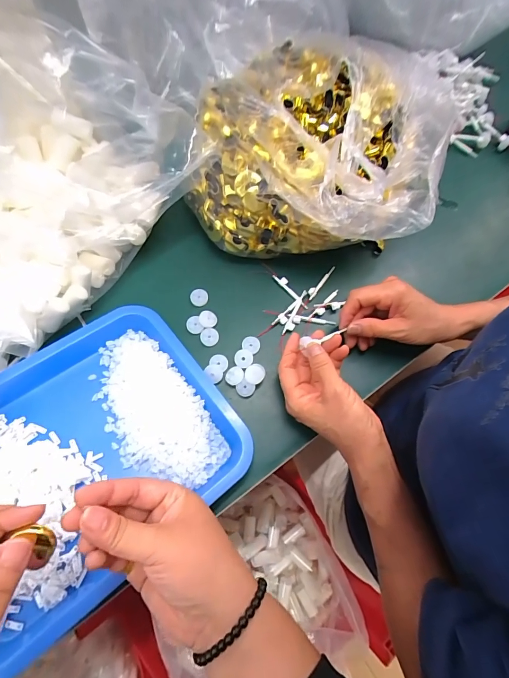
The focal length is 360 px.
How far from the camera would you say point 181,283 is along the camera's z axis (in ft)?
1.493

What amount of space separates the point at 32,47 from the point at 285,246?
31.5cm

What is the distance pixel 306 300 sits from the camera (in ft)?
1.433

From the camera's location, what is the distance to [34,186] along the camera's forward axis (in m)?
0.382

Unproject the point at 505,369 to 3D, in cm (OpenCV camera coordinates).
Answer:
(18.5, 2.3, 26.2)

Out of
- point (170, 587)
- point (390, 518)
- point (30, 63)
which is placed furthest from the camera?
point (30, 63)

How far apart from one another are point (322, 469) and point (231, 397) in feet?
0.742

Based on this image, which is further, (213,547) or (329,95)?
(329,95)

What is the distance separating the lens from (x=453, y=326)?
0.374 metres

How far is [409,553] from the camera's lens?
30.0cm

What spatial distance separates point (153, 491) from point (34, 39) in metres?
0.428

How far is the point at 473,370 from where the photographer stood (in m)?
0.293

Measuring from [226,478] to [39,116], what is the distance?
435mm

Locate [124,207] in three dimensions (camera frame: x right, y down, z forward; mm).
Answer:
(-145, -146, 397)

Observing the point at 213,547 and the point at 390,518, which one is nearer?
the point at 213,547

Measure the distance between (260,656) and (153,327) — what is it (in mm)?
299

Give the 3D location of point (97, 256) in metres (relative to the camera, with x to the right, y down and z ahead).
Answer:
(-0.186, -0.097, 0.421)

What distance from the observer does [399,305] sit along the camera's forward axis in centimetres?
36.6

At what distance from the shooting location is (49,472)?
33.3cm

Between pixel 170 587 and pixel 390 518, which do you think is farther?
pixel 390 518

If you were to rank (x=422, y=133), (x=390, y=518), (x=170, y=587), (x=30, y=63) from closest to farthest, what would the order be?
1. (x=170, y=587)
2. (x=390, y=518)
3. (x=30, y=63)
4. (x=422, y=133)

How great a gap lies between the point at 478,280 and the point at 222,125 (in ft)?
1.553

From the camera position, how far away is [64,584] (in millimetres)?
301
